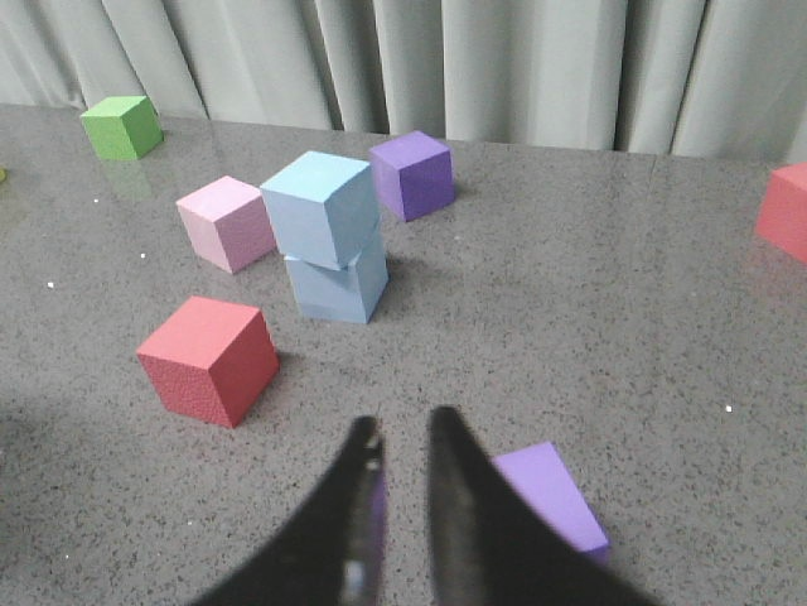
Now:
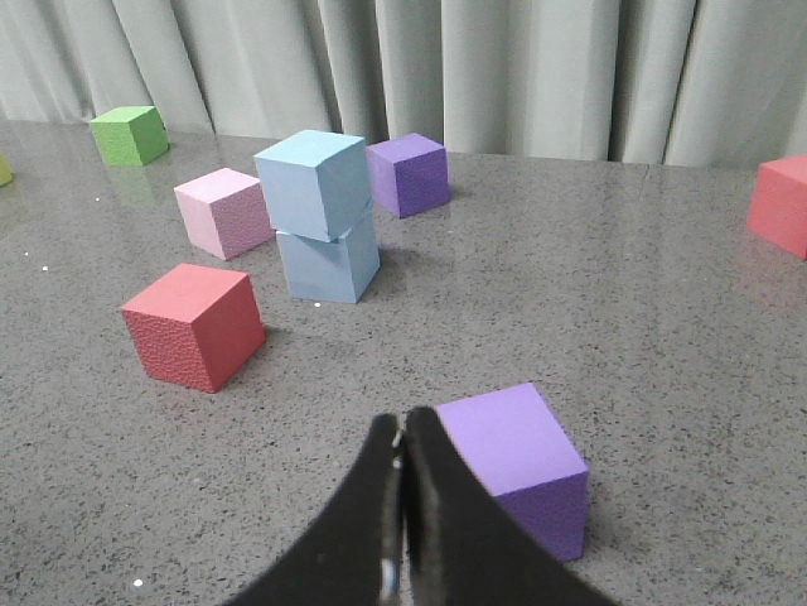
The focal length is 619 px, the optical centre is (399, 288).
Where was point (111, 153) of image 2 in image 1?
[105, 147]
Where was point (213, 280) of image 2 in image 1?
[226, 318]
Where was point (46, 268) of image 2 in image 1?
[51, 284]
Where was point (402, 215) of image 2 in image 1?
[408, 219]
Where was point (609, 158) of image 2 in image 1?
[616, 144]
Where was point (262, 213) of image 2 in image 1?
[267, 225]
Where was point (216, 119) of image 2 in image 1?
[209, 103]
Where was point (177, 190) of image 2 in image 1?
[178, 203]
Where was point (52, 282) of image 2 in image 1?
[60, 300]
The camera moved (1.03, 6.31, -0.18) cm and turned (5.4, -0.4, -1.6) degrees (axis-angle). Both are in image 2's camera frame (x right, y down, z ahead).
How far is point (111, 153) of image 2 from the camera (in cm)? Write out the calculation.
Same point in image 1: (105, 147)
Lens distortion: small
With the camera's turn undone = (105, 147) rotated by (-5.4, 0.4, 1.6) degrees = (118, 200)
Disparity in y = 200 − 153 = 47 px
Pixels from centre = 200 − 288 = -88 px
Depth = (focal length × move down − pixels from centre × move ahead) / disparity = (619 × 6.31 − (-88) × (-0.18)) / 47 = (3905.89 − 15.84) / 47 = 3890.05 / 47 = 82.8 cm
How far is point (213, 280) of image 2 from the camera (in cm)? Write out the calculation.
Same point in image 1: (226, 318)
Lens distortion: small
With the camera's turn undone = (226, 318) rotated by (-5.4, 0.4, 1.6) degrees = (228, 372)
Disparity in y = 372 − 280 = 92 px
Pixels from centre = 372 − 288 = 84 px
Depth = (focal length × move down − pixels from centre × move ahead) / disparity = (619 × 6.31 − 84 × (-0.18)) / 92 = (3905.89 − (-15.12)) / 92 = 3921.01 / 92 = 42.6 cm
